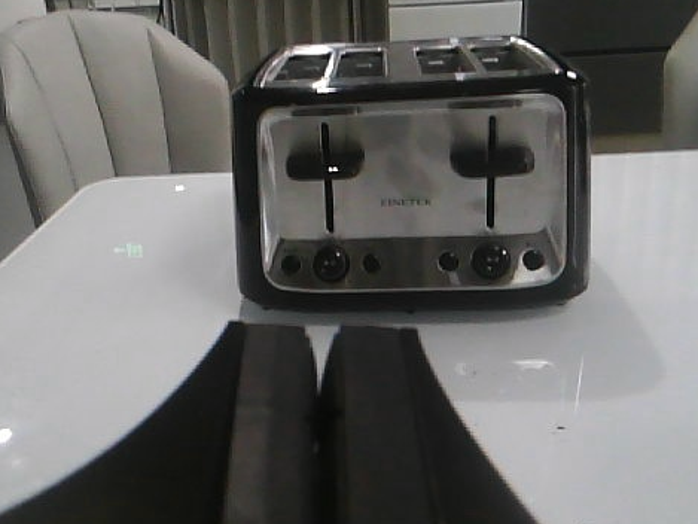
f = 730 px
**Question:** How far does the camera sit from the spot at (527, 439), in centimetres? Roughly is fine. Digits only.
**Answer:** 42

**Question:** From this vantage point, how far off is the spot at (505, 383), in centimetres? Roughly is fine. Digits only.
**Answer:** 47

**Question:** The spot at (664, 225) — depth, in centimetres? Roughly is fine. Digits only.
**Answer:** 71

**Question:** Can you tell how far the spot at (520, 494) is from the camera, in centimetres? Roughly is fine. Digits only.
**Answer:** 38

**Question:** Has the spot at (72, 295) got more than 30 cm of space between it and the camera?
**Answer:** Yes

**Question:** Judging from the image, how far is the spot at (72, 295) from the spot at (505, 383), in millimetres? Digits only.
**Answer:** 371

